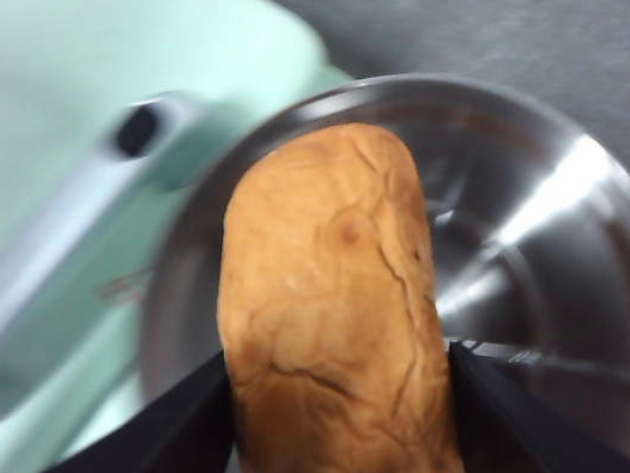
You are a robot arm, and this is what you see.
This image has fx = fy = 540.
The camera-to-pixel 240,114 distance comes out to 232 millimeters.
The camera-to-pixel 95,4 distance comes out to 258 millimeters.
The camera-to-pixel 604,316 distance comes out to 162 millimeters.
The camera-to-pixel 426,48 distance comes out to 331 millimeters.
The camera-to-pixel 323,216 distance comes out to 111 millimeters.
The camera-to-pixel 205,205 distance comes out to 173 millimeters.
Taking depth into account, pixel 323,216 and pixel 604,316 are 105 millimeters apart.
